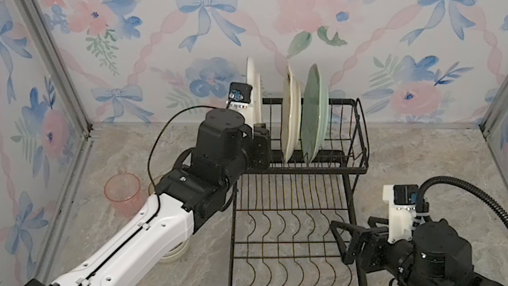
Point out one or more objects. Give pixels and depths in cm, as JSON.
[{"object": "green plate", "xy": [315, 137], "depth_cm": 76.4}]
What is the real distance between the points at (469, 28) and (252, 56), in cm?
53.7
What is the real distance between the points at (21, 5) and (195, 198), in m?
0.71
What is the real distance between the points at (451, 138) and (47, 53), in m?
1.10
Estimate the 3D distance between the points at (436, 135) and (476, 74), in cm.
19.0
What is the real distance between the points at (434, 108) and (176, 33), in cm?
75.7
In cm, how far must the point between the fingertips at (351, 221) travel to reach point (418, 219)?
13.8
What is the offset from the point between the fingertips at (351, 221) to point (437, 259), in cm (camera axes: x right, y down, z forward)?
6.8, 2.3, -20.5
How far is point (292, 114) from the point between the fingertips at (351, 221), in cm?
21.7
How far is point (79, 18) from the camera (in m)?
1.00
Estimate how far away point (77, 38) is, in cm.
104.2
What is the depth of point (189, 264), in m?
0.96
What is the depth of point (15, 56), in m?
0.93
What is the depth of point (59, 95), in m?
1.13
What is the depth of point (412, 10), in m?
1.00
